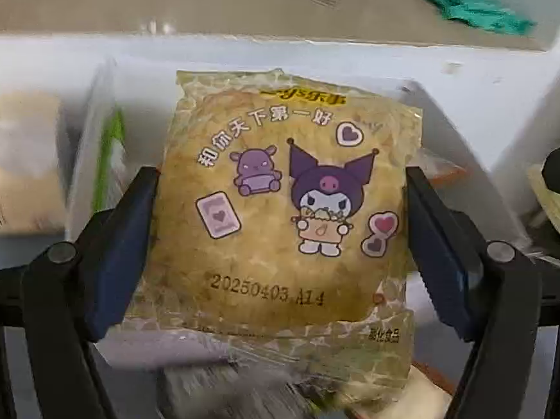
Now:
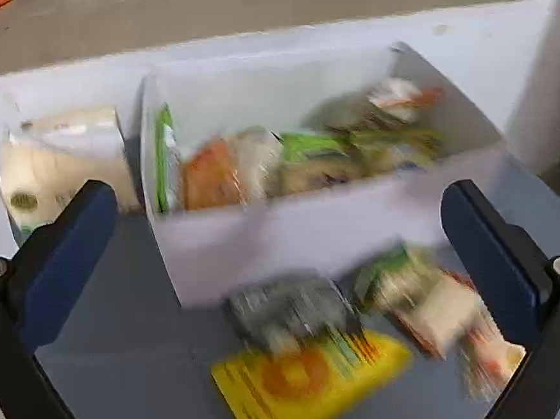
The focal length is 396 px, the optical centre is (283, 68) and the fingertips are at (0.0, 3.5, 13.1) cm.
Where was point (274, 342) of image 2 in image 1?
out of view
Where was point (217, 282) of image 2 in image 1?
[151, 351]
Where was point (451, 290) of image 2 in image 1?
[421, 391]
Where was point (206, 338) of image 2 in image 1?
[131, 407]
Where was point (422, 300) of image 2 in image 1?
[388, 404]
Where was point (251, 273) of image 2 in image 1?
[193, 344]
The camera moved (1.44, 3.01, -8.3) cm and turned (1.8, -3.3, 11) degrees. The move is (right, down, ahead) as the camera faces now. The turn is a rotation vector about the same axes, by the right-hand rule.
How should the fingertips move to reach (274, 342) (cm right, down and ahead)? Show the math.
Match in image 1: out of view, so can't triangulate
Estimated depth ~ 20.3 cm
Right of the camera ~ -0.6 cm
Down from the camera ~ 17.0 cm
Offset = (right, down, depth) - fingertips = (-0.6, 17.0, 20.3) - (0.0, 3.5, 13.1) = (-0.6, 13.5, 7.2) cm
Between the fingers? no
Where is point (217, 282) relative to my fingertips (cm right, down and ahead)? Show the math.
Match in image 1: (151, 351)
Lens distortion: too large to triangulate
Estimated depth ~ 26.6 cm
Right of the camera ~ -5.0 cm
Down from the camera ~ 16.3 cm
Offset = (right, down, depth) - fingertips = (-5.0, 16.3, 26.6) - (0.0, 3.5, 13.1) = (-5.0, 12.8, 13.5) cm
Between the fingers? no
